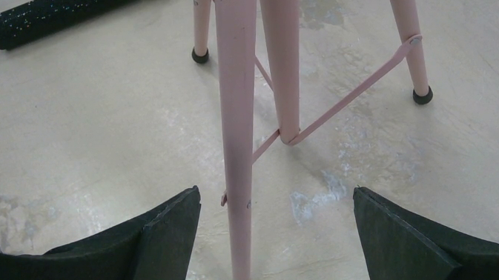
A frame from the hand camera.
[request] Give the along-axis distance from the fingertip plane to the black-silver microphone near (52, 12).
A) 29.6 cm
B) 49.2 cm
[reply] A
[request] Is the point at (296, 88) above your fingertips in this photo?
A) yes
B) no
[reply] A
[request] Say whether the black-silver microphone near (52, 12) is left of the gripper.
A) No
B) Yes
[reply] B
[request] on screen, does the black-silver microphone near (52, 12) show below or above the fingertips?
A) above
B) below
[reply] A
